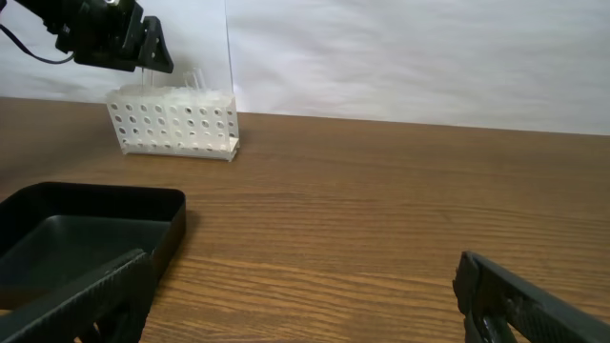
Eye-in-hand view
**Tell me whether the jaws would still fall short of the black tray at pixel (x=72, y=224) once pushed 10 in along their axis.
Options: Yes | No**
No

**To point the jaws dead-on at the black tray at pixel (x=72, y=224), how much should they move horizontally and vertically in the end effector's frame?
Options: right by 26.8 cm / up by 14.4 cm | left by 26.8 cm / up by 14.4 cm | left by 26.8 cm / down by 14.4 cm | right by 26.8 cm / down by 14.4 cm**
left by 26.8 cm / down by 14.4 cm

